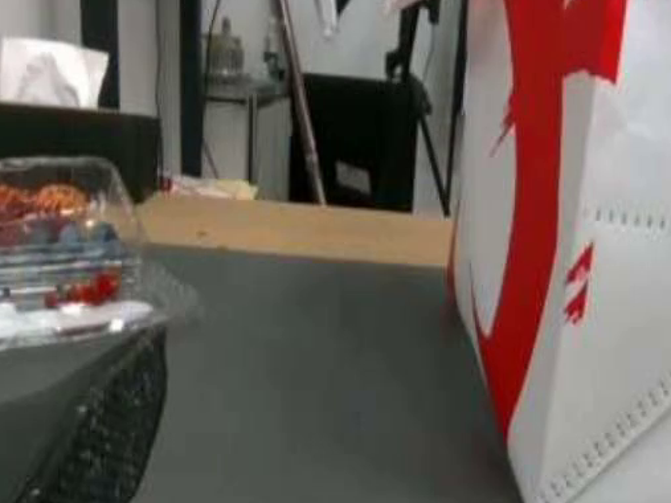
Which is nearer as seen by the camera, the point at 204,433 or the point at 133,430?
the point at 133,430

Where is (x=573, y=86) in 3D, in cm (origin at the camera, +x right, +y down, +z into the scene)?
(8.6, -4.5, 23.0)

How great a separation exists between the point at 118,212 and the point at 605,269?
414 millimetres

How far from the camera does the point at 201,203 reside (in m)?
0.806

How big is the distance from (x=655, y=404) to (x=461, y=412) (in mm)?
118

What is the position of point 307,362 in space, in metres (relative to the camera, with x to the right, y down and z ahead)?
(-0.016, 0.049, 0.378)

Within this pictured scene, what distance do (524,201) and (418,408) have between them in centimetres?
10.3

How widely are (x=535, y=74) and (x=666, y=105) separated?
0.066 metres

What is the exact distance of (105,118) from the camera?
736 millimetres

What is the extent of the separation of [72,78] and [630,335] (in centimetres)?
71.3

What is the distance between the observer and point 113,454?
10.0 centimetres

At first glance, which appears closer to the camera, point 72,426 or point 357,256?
point 72,426

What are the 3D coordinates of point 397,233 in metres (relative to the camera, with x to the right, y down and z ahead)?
(0.071, -0.015, 0.722)

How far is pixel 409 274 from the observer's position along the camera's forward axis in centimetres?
57.0

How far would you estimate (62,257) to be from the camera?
1.563 feet

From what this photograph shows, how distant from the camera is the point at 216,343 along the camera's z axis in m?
0.401

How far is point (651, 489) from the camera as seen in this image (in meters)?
0.227

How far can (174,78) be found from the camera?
56.93 inches

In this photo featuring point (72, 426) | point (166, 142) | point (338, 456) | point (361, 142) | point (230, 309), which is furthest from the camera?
point (361, 142)

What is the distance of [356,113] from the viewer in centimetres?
275.8

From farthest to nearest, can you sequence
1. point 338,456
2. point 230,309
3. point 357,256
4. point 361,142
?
1. point 361,142
2. point 357,256
3. point 230,309
4. point 338,456

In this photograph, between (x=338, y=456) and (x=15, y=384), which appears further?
(x=15, y=384)

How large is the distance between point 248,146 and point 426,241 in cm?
129.9
